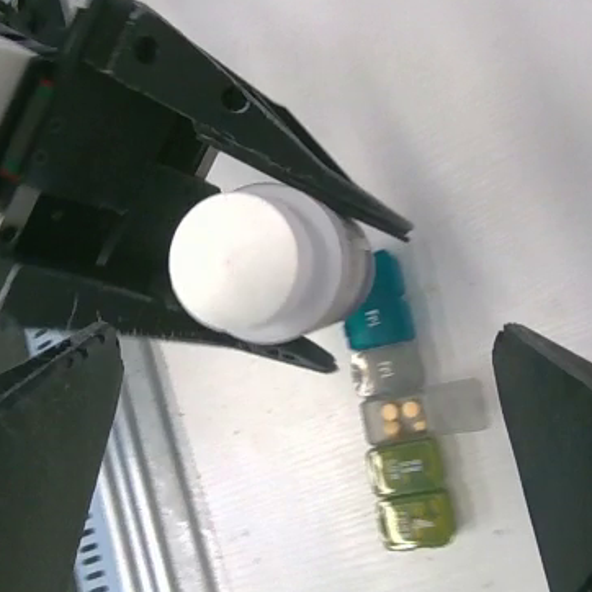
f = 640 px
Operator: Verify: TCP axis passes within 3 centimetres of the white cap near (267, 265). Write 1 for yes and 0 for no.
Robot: 1
